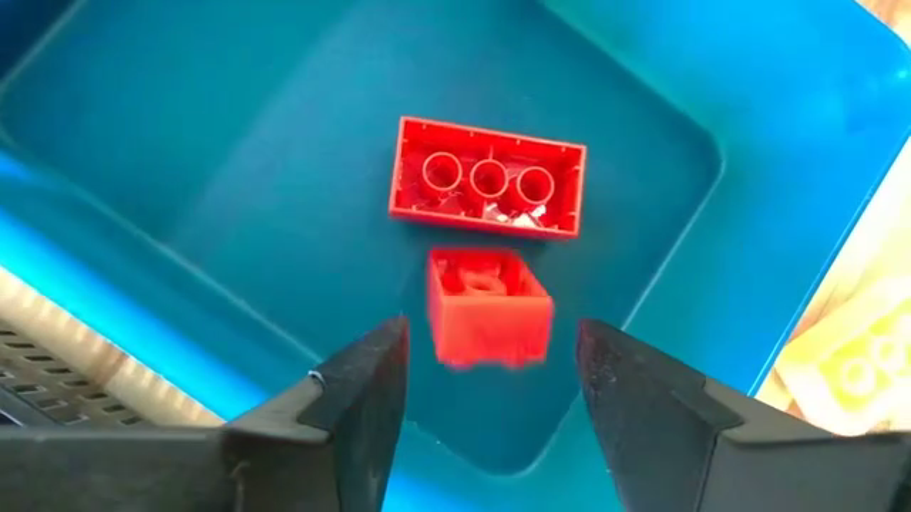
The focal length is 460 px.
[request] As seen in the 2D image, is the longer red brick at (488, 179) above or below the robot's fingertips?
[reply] above
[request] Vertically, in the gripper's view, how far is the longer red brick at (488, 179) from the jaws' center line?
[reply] up by 1.1 inches
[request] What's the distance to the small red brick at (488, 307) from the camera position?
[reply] 5.0 inches
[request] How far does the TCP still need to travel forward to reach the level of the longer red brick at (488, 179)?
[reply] 2.6 inches
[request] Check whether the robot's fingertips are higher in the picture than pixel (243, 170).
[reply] no
